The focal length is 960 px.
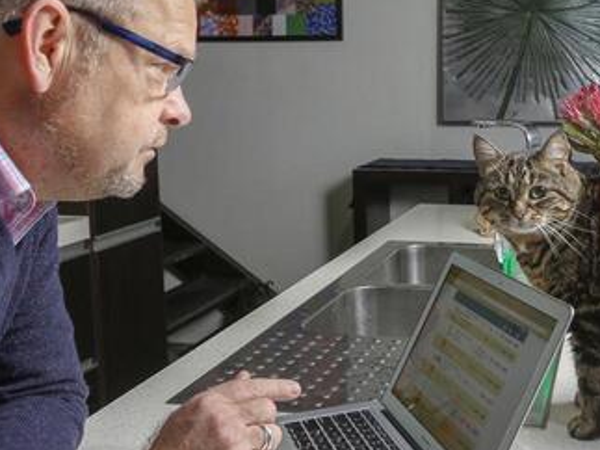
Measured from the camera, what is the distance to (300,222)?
438cm

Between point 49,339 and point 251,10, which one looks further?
point 251,10

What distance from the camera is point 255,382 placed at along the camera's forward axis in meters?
1.12

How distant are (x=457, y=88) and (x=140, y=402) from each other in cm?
291

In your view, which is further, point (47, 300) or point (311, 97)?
point (311, 97)

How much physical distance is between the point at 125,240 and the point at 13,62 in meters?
2.67

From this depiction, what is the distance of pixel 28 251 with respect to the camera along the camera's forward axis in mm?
1153

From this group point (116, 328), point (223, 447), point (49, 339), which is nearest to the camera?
point (223, 447)

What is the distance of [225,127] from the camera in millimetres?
4398

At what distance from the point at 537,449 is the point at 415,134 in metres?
3.04

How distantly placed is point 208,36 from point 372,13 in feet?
2.42

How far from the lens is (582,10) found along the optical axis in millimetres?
3927

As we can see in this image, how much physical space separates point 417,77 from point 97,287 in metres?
1.68

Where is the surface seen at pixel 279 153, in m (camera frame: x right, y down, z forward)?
(-0.09, -0.32, 4.35)

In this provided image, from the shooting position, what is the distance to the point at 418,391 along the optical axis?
1233 millimetres

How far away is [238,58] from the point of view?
432cm

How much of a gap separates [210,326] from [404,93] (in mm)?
1381

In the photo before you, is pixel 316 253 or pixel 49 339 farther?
pixel 316 253

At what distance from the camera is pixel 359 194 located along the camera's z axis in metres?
3.92

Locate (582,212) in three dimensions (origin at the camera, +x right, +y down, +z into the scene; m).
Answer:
(0.41, -0.02, 1.40)

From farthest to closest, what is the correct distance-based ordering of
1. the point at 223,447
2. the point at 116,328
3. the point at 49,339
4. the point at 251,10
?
the point at 251,10, the point at 116,328, the point at 49,339, the point at 223,447

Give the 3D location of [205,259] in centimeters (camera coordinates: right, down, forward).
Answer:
(-44, 16, 448)

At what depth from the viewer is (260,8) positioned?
4.25 m
